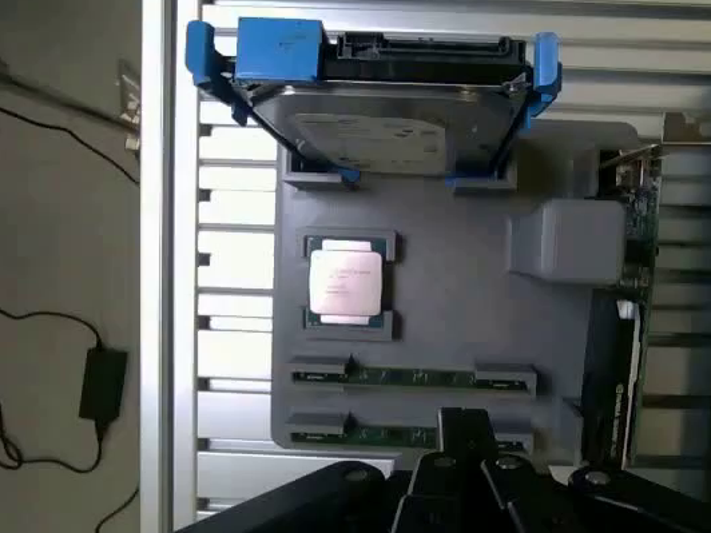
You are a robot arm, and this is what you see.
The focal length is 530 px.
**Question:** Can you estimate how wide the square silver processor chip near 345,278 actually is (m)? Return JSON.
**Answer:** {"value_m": 0.043}

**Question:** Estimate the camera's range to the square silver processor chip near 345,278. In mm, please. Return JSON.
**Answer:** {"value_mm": 308}

